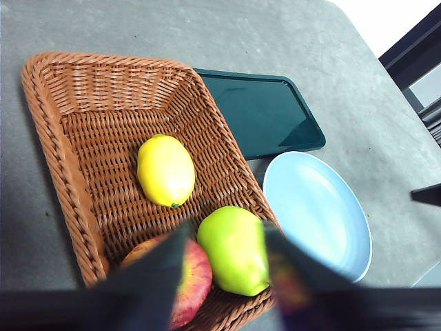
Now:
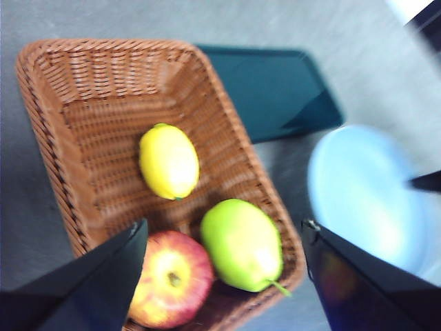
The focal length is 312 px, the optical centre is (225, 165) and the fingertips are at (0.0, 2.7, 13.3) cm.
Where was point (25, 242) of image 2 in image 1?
[20, 248]
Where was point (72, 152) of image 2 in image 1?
[72, 158]
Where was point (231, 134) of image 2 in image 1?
[225, 146]
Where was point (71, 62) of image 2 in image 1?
[73, 74]
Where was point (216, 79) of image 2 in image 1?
[209, 97]
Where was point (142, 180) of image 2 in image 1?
[139, 189]
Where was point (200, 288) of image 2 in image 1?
[202, 286]
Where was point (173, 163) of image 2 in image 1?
[172, 170]
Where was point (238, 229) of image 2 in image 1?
[236, 232]
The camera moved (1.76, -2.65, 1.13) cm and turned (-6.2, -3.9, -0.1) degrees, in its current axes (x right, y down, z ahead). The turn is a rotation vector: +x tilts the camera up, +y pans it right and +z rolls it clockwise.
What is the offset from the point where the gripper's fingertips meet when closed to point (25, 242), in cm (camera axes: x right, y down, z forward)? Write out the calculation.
Match in image 1: (20, 248)
Lens distortion: small
With the camera's turn undone = (20, 248) rotated by (6.2, 3.9, 0.1) degrees = (53, 210)
Parallax in y = 210 - 242 = -32 px
Pixels from centre = 210 - 165 = 45 px
Depth = (focal length * move down - pixels from centre * move ahead) / parallax = (312 * (-2.65) - 45 * 1.13) / (-32) = (-826.8 - 50.85) / (-32) = -877.65 / (-32) = 27.4 cm
Right of the camera: about -17.4 cm
Down from the camera: about 6.7 cm
Offset = (right, down, depth) - fingertips = (-17.4, 6.7, 27.4) - (0.0, 2.7, 13.3) = (-17.4, 4.0, 14.1) cm
Would closing now pinch that exact spot? no
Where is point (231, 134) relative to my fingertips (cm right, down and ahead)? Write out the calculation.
Match in image 1: (225, 146)
Lens distortion: small
With the camera's turn undone = (225, 146) rotated by (6.2, 3.9, 0.1) degrees = (246, 112)
Parallax in y = 112 - 134 = -22 px
Pixels from centre = 112 - 165 = -53 px
Depth = (focal length * move down - pixels from centre * move ahead) / parallax = (312 * (-2.65) - (-53) * 1.13) / (-22) = (-826.8 - (-59.89)) / (-22) = -766.91 / (-22) = 34.9 cm
Right of the camera = (x - centre x) * depth / focal length = (231 - 225) * 34.9 / 312 = 0.7 cm
Down from the camera = (y - centre y) * depth / focal length = (134 - 165) * 34.9 / 312 = -3.5 cm
Offset = (right, down, depth) - fingertips = (0.7, -3.5, 34.9) - (0.0, 2.7, 13.3) = (0.7, -6.2, 21.6) cm
Would closing now pinch that exact spot? no
